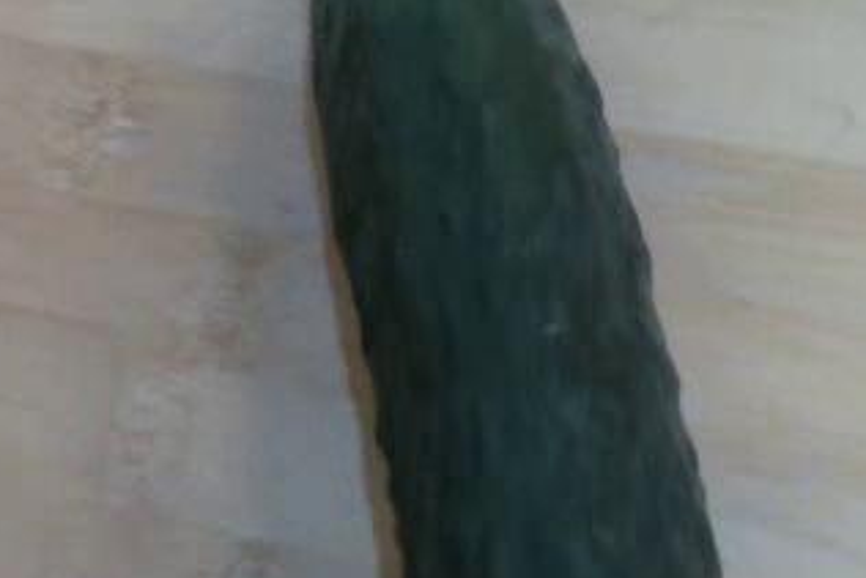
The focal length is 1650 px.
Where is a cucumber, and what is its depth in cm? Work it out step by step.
Location: (546, 551)
Edges: (388, 491), (686, 433)
Size in the image = √((686 - 388)² + (491 - 433)²) = 304 px
Real size ≈ 3.2 cm
Distance = focal length × real size / size in the image = 1650 × 3.2 / 304 = 17.4 cm
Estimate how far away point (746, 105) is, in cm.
24.9
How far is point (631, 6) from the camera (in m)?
0.257
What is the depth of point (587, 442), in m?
0.166
